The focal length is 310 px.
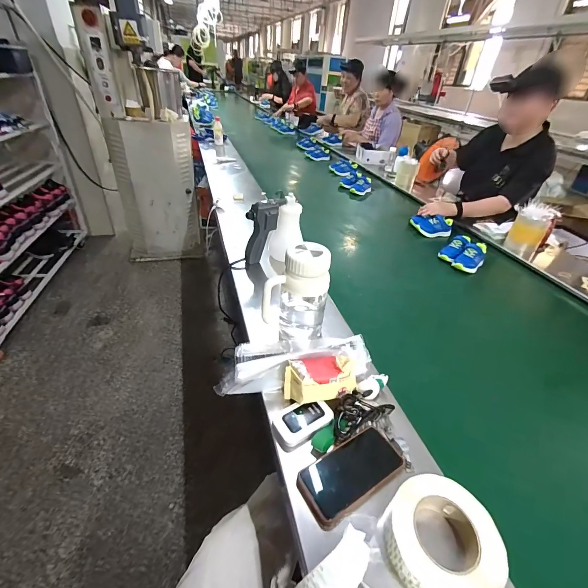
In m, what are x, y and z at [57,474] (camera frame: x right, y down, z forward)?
(-0.793, 0.606, 1.055)

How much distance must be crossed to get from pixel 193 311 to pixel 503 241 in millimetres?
1535

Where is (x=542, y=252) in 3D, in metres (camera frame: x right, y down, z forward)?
(0.967, -0.162, 1.222)

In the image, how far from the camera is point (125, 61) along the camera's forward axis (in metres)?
1.764

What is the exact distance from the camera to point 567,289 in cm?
102.4

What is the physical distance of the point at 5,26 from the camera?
5.302ft

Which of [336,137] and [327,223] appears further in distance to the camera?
[336,137]

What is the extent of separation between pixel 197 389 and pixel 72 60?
7.011 ft

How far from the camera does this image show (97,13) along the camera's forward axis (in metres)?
1.571

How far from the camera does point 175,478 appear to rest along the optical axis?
1.088 metres

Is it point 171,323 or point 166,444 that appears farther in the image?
point 171,323

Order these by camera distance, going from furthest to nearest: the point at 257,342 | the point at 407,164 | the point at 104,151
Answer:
1. the point at 104,151
2. the point at 407,164
3. the point at 257,342

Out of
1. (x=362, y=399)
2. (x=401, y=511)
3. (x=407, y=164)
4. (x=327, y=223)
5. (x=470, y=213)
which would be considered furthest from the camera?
(x=407, y=164)

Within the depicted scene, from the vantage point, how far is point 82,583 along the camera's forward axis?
33.31 inches

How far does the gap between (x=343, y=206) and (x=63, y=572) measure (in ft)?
5.404

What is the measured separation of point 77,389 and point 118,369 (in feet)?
0.549

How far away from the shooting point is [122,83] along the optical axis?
1.797 m

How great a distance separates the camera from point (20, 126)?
162.8 cm

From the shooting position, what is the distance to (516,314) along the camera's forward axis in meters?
1.064

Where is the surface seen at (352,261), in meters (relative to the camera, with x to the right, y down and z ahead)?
(0.212, -0.116, 1.135)

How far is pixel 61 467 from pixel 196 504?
1.606ft

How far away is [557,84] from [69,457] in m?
2.274

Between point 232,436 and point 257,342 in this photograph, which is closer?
point 257,342
